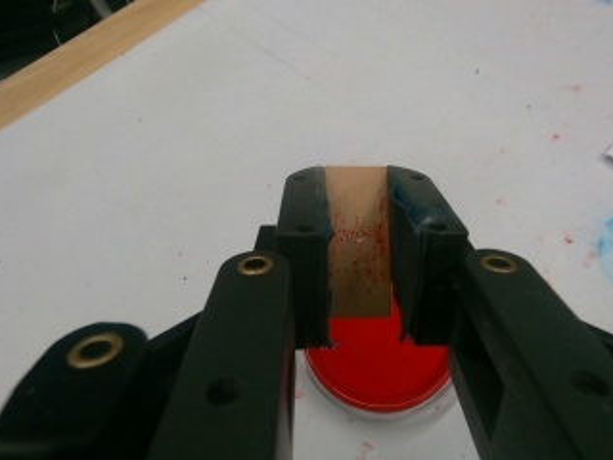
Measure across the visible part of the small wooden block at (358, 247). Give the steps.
Actual span ~ 3.8 cm
Opposite edges: (356, 168), (361, 315)
Span in the image = sqrt((361 - 356)**2 + (315 - 168)**2) = 147 px
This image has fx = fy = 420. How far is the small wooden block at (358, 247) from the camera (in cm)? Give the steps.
Depth = focal length * actual span / span in the image = 420 * 3.8 / 147 = 10.9 cm
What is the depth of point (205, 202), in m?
0.263
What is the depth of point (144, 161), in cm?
28.6
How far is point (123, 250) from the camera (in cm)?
25.3
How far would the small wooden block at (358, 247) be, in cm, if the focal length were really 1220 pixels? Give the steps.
Depth = focal length * actual span / span in the image = 1220 * 3.8 / 147 = 31.5 cm
